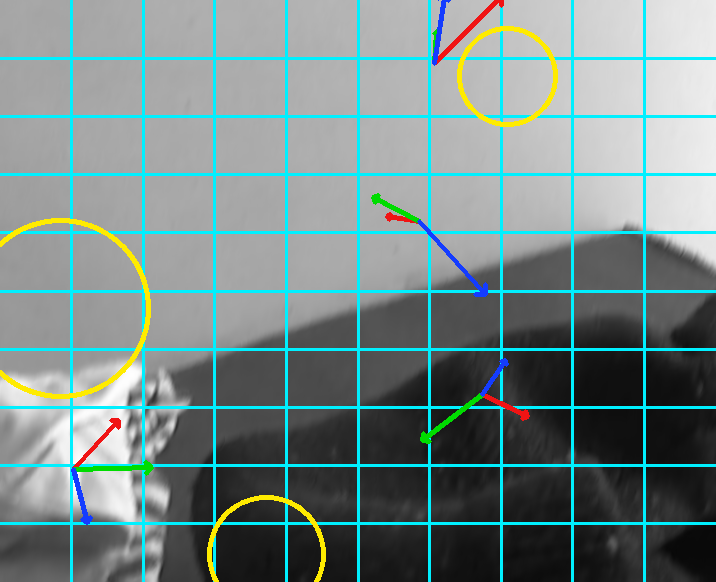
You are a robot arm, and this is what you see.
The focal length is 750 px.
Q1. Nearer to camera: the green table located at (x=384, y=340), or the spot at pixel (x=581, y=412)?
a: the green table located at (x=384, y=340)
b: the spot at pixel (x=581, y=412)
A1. b

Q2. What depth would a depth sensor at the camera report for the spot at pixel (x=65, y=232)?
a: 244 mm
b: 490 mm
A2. b

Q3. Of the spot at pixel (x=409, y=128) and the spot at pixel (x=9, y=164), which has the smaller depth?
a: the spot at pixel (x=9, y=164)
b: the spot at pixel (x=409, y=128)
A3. a

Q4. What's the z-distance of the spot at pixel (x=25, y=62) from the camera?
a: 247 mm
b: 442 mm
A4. b

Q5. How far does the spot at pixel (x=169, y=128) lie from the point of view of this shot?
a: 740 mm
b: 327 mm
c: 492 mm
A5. c

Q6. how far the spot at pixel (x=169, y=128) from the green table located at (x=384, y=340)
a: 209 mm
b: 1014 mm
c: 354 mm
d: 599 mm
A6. a

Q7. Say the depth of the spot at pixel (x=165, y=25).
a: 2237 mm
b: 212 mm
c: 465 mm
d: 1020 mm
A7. c

